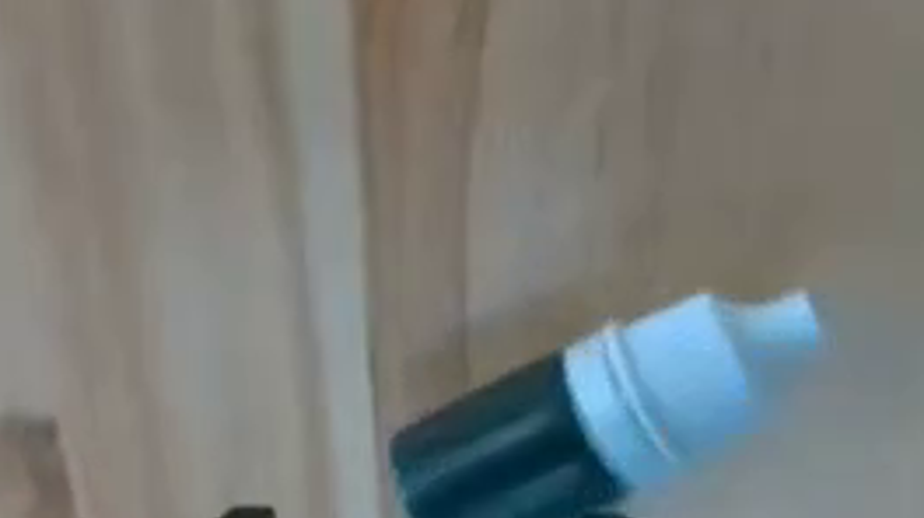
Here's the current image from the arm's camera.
**Question:** Ignore everything else; how wide is the bottle, in meters?
**Answer:** 0.019 metres

**Question:** What depth would a depth sensor at the camera report for the bottle, in meters?
**Answer:** 0.128 metres

**Question:** I'm curious how long the bottle is. In meters, please.
**Answer:** 0.051 metres

